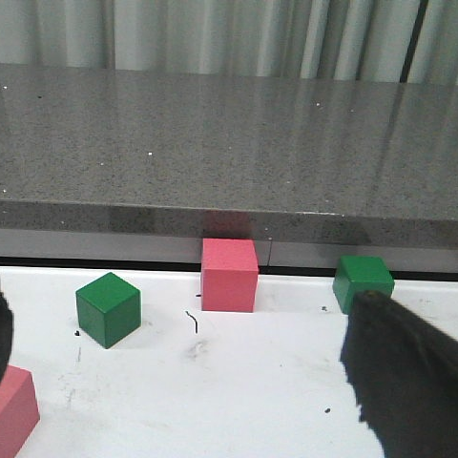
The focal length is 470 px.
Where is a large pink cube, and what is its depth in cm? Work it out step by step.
Pixel: (229, 262)
Edges: (229, 239), (229, 310)
Size in pixels = 310 - 239 = 71 px
True size: about 8.0 cm
Depth = focal length * true size / size in pixels = 470 * 8.0 / 71 = 53.0 cm
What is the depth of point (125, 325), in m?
0.49
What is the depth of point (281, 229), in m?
0.56
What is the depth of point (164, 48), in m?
1.12
